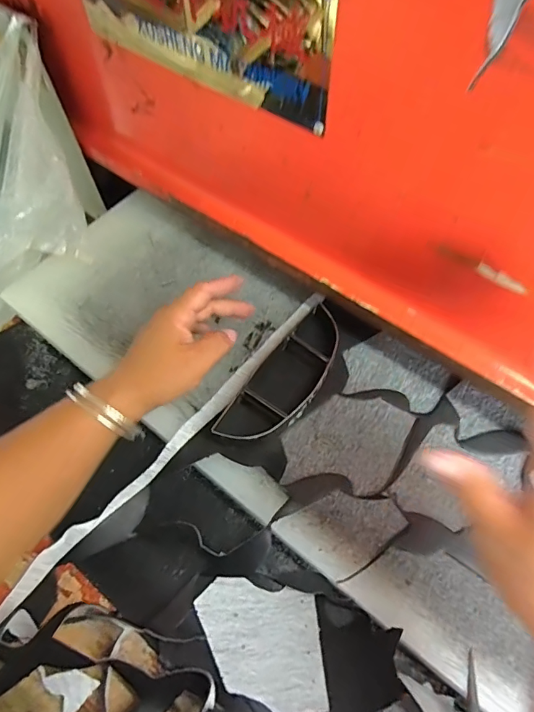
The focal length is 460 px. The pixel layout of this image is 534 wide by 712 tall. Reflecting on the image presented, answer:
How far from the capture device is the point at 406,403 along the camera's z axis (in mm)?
478

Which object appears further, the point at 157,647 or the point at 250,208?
the point at 250,208

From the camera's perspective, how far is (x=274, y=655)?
1.290 ft

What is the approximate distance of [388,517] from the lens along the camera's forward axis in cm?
42.3

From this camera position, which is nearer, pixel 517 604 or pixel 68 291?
pixel 517 604

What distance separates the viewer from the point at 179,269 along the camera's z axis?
1.869 ft

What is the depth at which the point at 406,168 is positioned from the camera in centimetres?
34.5

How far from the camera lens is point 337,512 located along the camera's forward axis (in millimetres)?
426

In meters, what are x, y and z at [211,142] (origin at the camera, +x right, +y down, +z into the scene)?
(-0.057, -0.218, 0.467)

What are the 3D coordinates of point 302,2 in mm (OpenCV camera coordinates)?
(24, -237, 305)

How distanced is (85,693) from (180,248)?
463mm

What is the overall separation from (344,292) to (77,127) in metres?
0.403

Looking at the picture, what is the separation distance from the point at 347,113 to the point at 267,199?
0.144 m

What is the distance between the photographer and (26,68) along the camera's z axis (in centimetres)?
48.7

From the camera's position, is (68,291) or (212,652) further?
(68,291)

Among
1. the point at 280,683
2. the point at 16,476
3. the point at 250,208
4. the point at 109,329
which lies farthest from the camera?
the point at 109,329

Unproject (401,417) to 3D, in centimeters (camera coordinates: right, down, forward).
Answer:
(13.8, 6.3, 47.0)

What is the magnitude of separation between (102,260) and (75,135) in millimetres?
168

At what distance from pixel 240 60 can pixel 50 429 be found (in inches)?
12.75

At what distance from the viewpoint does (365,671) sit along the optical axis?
1.240 feet

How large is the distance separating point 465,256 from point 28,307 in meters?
0.491

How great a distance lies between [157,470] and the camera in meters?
0.459

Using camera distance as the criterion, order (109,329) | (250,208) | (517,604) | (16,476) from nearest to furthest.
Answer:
1. (517,604)
2. (16,476)
3. (250,208)
4. (109,329)
